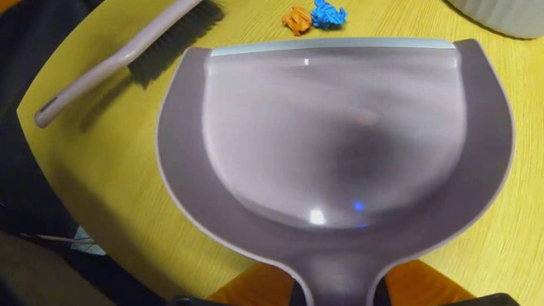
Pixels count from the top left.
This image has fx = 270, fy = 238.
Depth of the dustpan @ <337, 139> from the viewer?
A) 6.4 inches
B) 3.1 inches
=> A)
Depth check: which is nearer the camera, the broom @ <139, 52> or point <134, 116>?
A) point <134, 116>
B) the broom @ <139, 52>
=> B)
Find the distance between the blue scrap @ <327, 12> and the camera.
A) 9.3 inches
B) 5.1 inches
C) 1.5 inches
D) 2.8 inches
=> A)
